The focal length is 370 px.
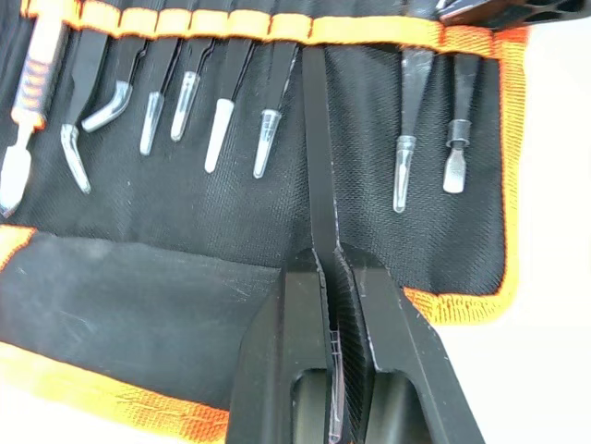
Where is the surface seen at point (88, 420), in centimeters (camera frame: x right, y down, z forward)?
(-6.3, 6.0, 10.9)

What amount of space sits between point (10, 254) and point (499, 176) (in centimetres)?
16.1

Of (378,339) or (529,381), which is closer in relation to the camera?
(378,339)

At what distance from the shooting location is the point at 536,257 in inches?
4.17

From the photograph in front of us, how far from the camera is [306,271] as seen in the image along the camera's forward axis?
0.249 feet

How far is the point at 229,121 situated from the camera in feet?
0.40

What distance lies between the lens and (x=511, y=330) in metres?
0.10

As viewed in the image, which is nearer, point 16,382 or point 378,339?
point 378,339

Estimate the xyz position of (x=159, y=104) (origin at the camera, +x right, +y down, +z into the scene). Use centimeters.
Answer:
(-4.8, -4.0, 12.5)

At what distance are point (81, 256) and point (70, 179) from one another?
28mm

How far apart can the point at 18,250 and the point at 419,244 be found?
13.2 cm

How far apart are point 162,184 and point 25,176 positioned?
5.0 cm

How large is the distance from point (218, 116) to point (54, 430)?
11.1 centimetres

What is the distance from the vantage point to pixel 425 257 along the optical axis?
0.356ft

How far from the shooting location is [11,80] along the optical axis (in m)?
0.13

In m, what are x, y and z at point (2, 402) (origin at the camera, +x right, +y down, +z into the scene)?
(-0.093, 0.057, 0.114)

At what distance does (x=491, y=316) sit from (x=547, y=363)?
0.063ft

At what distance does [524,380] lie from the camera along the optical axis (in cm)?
10.1

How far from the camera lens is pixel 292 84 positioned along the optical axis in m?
0.12

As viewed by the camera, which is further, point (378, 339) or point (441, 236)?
point (441, 236)

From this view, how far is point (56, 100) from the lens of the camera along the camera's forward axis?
129 mm
